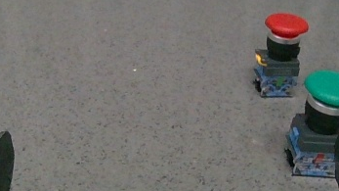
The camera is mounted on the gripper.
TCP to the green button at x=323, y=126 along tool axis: 13.6 centimeters
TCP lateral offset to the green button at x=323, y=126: 12.7 centimeters to the right
